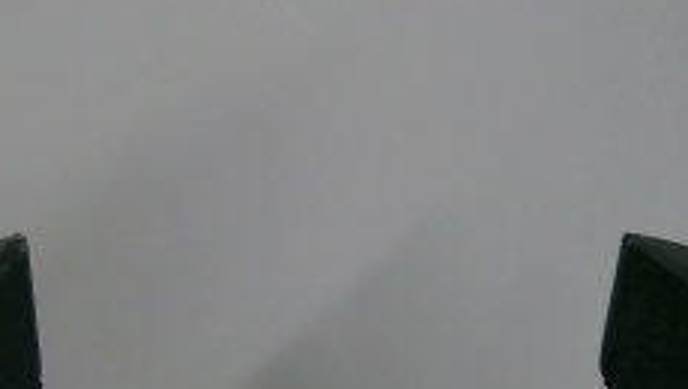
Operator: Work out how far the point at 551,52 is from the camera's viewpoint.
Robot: 0.208 m
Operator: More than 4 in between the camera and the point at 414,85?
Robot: yes
